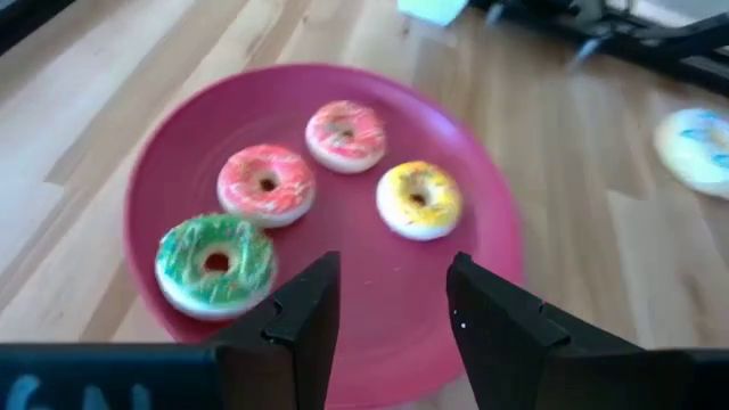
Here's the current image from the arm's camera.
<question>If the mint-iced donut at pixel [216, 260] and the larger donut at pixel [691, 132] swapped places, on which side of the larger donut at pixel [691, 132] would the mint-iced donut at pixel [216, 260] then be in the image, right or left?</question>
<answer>right</answer>
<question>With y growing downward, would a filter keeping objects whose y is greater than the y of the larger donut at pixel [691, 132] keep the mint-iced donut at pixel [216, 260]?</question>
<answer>yes</answer>
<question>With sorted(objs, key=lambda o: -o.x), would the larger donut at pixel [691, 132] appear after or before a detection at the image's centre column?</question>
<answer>before</answer>
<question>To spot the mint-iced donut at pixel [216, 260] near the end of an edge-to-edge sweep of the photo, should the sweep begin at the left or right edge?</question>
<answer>right</answer>
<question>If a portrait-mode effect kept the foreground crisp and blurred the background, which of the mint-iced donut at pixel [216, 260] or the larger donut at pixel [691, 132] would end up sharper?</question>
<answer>the mint-iced donut</answer>
